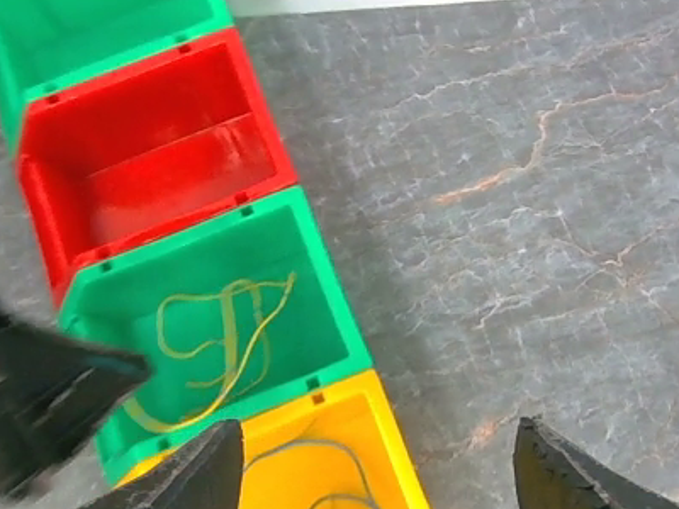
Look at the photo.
1. The gripper tips — how far from the yellow bin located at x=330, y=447?
(A) 3.8 in
(B) 6.6 in
(C) 11.3 in
(D) 2.2 in
(C) 11.3 in
